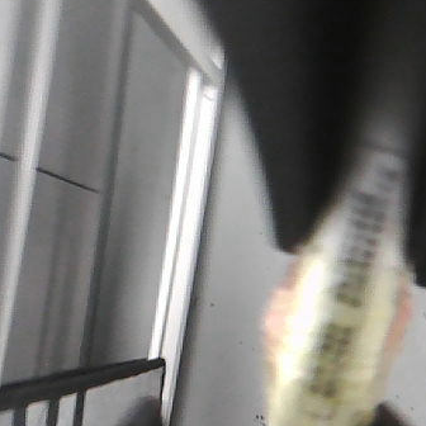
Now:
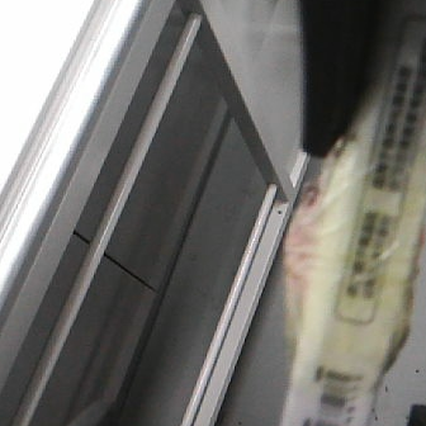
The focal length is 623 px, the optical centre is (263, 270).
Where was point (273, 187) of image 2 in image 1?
[198, 72]
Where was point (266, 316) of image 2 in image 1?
[219, 196]
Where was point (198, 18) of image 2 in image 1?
out of view
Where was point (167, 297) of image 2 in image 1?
[115, 194]
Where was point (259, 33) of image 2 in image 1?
out of view
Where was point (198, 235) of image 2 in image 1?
[133, 123]
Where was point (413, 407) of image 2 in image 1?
on the gripper
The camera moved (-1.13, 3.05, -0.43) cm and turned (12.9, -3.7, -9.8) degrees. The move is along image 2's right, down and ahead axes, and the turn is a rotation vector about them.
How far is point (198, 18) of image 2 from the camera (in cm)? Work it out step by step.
In image 1: out of view, so can't triangulate
Depth ≈ 41.8 cm
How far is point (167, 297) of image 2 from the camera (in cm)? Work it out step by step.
In image 1: (115, 194)
Lens distortion: small
With the camera's turn undone = (115, 194) rotated by (-12.9, 3.7, 9.8) degrees = (161, 314)
Parallax in y = 314 - 297 = 17 px
Pixels from centre = 314 - 270 = 44 px
Depth = (focal length × move down - pixels from centre × move ahead) / parallax = (623 × 3.05 - 44 × (-0.43)) / 17 = (1900.15 - (-18.92)) / 17 = 1919.07 / 17 = 112.9 cm
